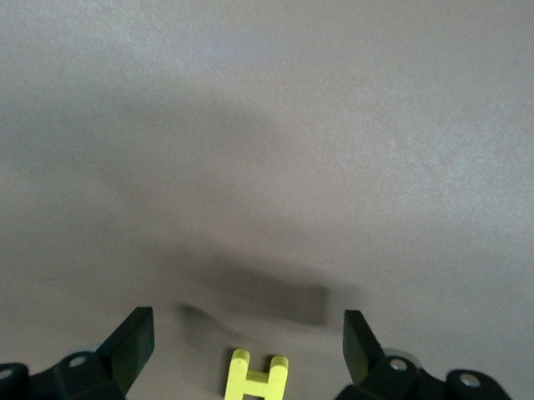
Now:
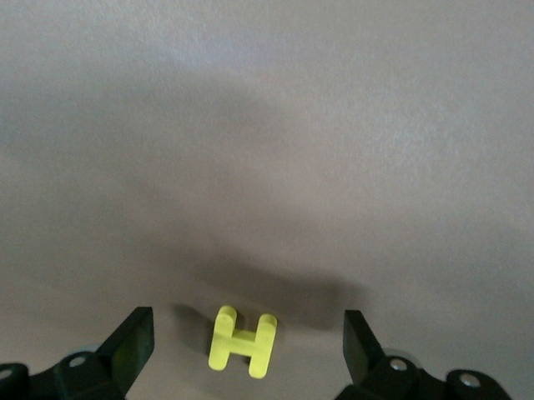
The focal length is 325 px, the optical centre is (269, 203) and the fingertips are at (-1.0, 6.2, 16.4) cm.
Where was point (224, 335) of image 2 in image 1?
[238, 377]
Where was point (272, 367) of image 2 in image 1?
out of view
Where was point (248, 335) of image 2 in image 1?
[261, 376]
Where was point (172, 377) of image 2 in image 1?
out of view
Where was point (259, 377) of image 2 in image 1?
out of view
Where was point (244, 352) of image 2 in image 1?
[258, 393]
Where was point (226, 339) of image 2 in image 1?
[240, 381]
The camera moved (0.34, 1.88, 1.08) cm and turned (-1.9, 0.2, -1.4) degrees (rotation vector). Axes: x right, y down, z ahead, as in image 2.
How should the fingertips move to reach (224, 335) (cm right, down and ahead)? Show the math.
Same point in image 1: (238, 377)
Lens distortion: small
With the camera's turn undone = (238, 377) rotated by (1.9, -0.2, 1.4) degrees = (233, 363)
Disparity in y = 363 − 335 = 28 px
Pixels from centre = 363 − 203 = 160 px
Depth = (focal length × move down − pixels from centre × move ahead) / disparity = (325 × 1.88 − 160 × 1.08) / 28 = (611 − 172.8) / 28 = 438.2 / 28 = 15.7 cm
Right of the camera = (x − centre x) × depth / focal length = (224 − 269) × 15.7 / 325 = -2.2 cm
Down from the camera = (y − centre y) × depth / focal length = (335 − 203) × 15.7 / 325 = 6.4 cm
From the fingertips = (right, down, depth) − fingertips = (-2.2, 6.4, 15.7) − (-1.0, 6.2, 16.4) = (-1.2, 0.2, -0.7) cm
Between the fingers? yes
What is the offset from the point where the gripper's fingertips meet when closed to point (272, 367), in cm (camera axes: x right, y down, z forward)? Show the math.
Same point in image 1: out of view, so can't triangulate
Depth by eye ≈ 16.5 cm
Right of the camera = (x − centre x) × depth / focal length = (272 − 269) × 16.5 / 325 = 0.2 cm
Down from the camera = (y − centre y) × depth / focal length = (367 − 203) × 16.5 / 325 = 8.3 cm
From the fingertips = (right, down, depth) − fingertips = (0.2, 8.3, 16.5) − (-1.0, 6.2, 16.4) = (1.2, 2.1, 0.1) cm
Between the fingers? no
